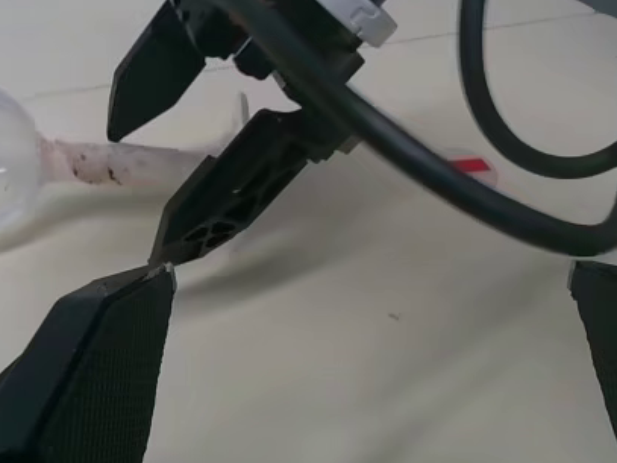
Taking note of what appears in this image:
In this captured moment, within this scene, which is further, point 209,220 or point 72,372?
point 209,220

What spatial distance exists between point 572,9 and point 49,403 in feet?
2.16

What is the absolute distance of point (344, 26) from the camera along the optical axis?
0.610ft

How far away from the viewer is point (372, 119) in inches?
4.24

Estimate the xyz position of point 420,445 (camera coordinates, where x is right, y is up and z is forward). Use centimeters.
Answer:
(3.8, -7.3, 20.3)

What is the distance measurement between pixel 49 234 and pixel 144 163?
4.9cm

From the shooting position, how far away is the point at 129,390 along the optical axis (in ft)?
0.26

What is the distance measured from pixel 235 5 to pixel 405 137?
51 mm

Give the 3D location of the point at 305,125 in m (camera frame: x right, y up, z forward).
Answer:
(-0.001, 0.034, 0.194)

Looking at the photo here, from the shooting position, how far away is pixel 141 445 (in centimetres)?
8.6

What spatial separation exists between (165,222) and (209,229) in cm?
1.5

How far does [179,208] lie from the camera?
20.7 cm

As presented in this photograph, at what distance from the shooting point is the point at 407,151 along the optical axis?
0.10 metres

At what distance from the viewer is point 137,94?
0.798ft

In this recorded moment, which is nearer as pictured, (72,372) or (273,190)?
(72,372)

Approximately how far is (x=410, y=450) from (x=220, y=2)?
0.499 feet

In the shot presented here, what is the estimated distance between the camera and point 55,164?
24.7 centimetres

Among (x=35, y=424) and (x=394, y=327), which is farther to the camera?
(x=394, y=327)

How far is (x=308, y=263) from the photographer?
0.26 m

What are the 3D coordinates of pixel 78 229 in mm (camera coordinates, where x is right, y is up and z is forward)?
(-97, 1, 255)

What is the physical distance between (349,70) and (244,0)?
8.6 cm
